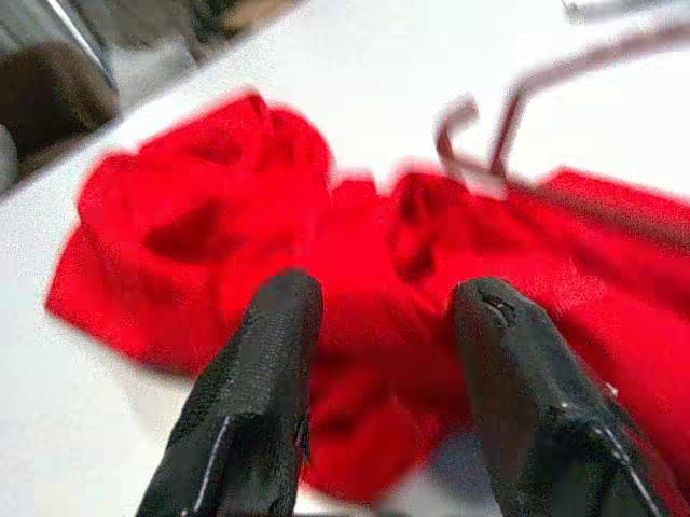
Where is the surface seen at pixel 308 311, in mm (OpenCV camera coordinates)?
(-7, 10, 84)

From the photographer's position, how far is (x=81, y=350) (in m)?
0.258

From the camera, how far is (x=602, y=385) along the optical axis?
0.065 meters

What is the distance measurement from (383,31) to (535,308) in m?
0.404

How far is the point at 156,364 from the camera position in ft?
0.733

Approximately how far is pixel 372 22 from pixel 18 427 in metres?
0.439

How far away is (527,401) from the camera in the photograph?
0.064 m

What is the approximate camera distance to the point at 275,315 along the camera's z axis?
76 millimetres

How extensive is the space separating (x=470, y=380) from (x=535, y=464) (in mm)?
23

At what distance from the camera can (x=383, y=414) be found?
0.136m

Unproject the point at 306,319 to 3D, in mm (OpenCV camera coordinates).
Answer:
(-7, 11, 82)

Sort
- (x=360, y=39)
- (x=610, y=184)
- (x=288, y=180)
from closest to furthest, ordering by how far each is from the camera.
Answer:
(x=610, y=184)
(x=288, y=180)
(x=360, y=39)

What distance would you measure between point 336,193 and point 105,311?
0.489ft

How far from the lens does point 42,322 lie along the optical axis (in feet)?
0.956

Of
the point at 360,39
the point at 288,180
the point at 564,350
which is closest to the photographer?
the point at 564,350

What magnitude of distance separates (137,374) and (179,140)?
0.160 metres

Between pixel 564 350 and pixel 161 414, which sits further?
pixel 161 414

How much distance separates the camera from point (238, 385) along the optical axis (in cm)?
6.1

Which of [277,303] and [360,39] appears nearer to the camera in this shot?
[277,303]

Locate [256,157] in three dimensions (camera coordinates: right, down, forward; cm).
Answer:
(-5.6, -6.3, 26.9)

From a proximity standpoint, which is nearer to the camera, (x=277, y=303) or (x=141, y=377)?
(x=277, y=303)

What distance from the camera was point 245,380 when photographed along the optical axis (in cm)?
6.2
